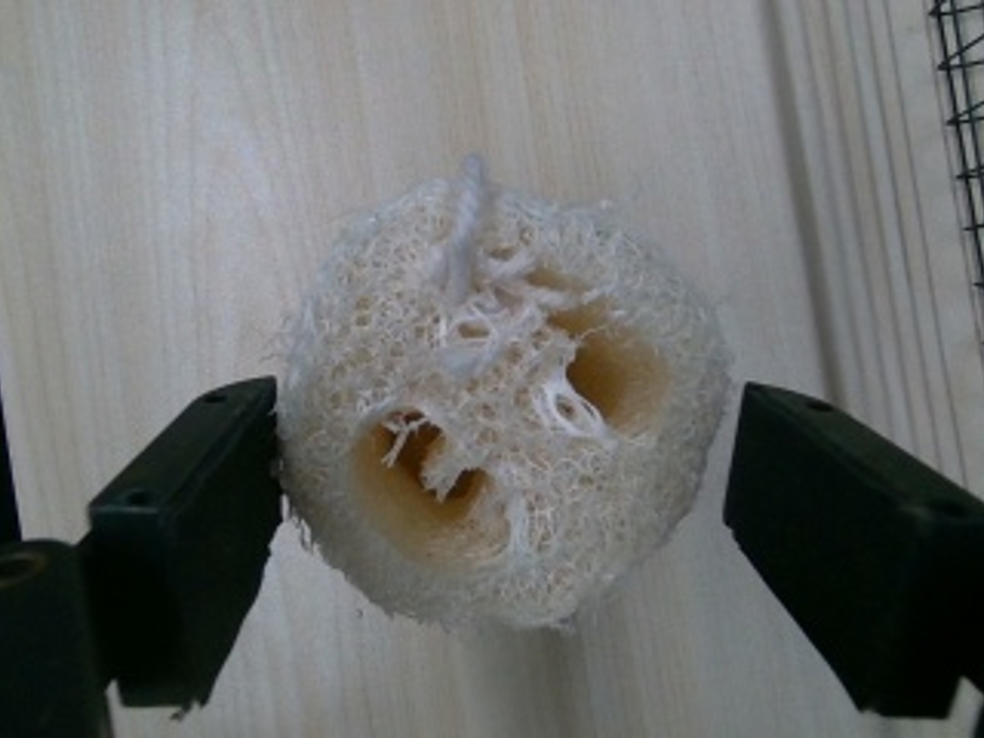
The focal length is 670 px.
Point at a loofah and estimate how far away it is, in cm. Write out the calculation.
Pixel: (499, 407)
Edges: (409, 612), (575, 211)
Size in pixels = sqrt((575 - 409)^2 + (612 - 211)^2) = 434 px
Physical size ≈ 5.2 cm
Depth = focal length * physical size / size in pixels = 670 * 5.2 / 434 = 8.0 cm
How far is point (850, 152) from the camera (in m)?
0.160
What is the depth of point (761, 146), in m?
0.162
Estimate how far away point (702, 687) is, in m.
0.161
